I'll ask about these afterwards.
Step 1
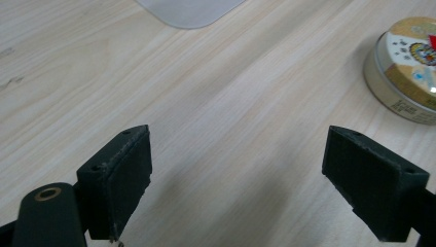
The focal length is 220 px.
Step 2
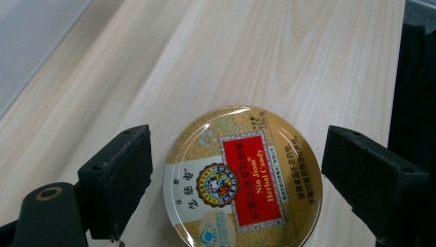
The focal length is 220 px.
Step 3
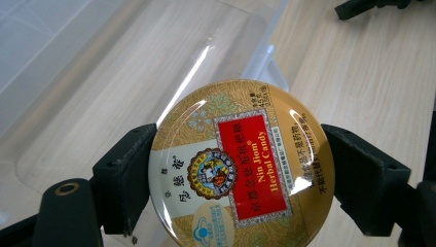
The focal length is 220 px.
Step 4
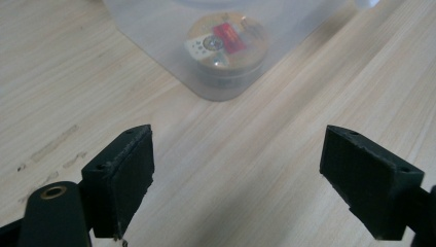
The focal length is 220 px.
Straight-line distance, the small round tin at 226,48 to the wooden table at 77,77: 5.6 inches.
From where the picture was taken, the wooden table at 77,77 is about 8.2 inches away.
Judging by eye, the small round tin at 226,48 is 7.5 inches from the camera.
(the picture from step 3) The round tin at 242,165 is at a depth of 3.1 inches.
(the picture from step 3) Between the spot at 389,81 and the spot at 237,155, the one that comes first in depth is the spot at 237,155.
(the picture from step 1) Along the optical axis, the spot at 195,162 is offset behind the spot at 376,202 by 2.2 inches.
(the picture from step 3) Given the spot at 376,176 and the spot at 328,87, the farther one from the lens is the spot at 328,87.
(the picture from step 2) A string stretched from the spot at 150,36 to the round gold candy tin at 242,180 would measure 4.4 inches.
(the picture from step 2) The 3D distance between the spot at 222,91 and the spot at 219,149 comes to 1.9 inches.
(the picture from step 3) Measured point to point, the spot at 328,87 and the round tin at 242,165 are 9.2 inches apart.
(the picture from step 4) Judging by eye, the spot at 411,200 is 2.5 inches from the camera.
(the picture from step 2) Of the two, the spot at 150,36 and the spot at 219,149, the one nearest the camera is the spot at 219,149.
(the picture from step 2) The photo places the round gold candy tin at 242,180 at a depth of 3.8 inches.
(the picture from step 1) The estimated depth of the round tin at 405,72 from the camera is 5.0 inches.
